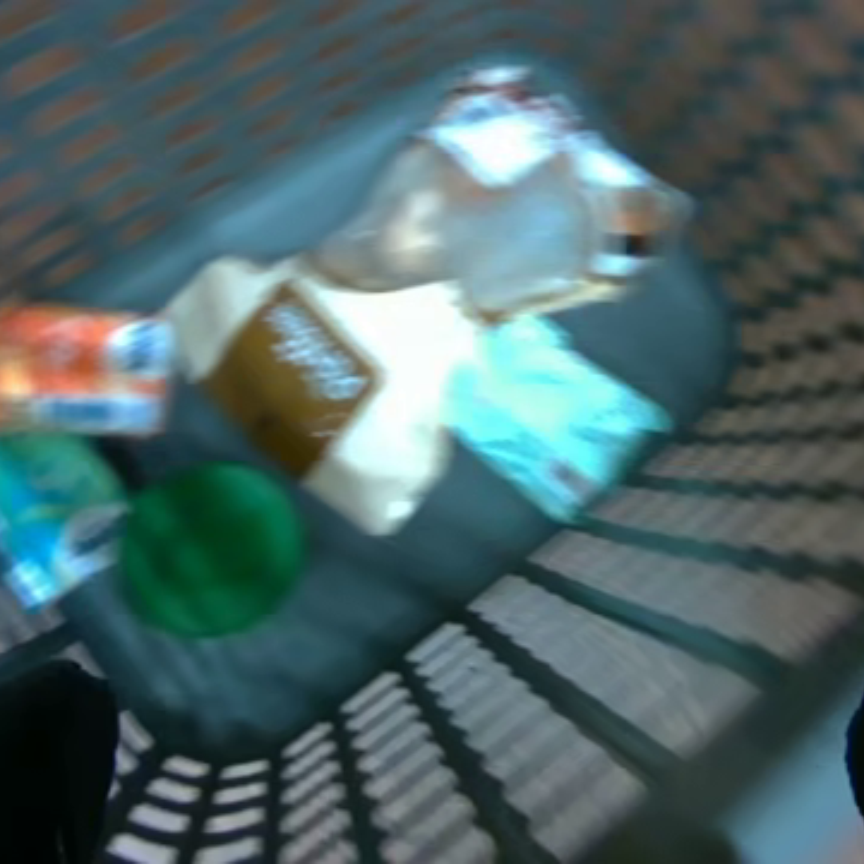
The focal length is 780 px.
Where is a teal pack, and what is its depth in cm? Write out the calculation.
Position in the image: (550, 418)
Edges: (500, 474), (590, 365)
Apparent size = sqrt((590 - 500)^2 + (474 - 365)^2) = 141 px
Real size ≈ 7.0 cm
Distance = focal length * real size / apparent size = 780 * 7.0 / 141 = 38.7 cm
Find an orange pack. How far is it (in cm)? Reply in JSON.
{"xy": [70, 368], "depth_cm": 32.5}
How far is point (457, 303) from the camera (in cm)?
33.8
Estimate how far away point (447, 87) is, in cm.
40.6
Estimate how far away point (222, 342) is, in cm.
35.6
